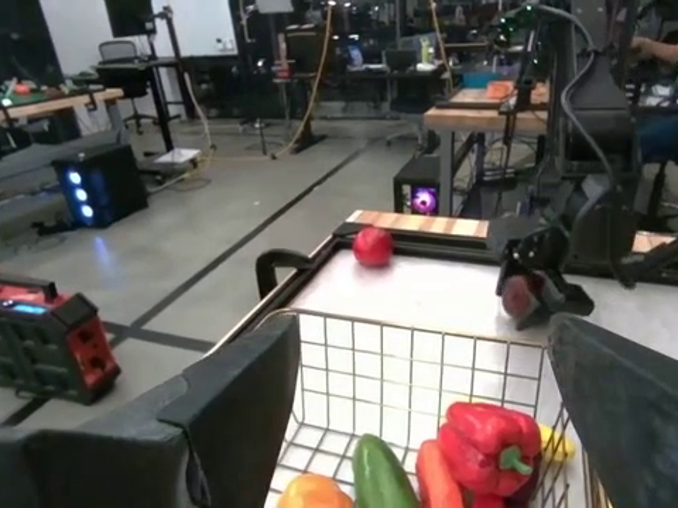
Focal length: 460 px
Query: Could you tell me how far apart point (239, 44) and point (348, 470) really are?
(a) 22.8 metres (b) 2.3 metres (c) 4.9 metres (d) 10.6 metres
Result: (c) 4.9 metres
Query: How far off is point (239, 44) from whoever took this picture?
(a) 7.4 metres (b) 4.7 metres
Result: (b) 4.7 metres
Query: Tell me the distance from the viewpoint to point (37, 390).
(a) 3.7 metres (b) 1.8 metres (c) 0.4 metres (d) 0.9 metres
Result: (b) 1.8 metres
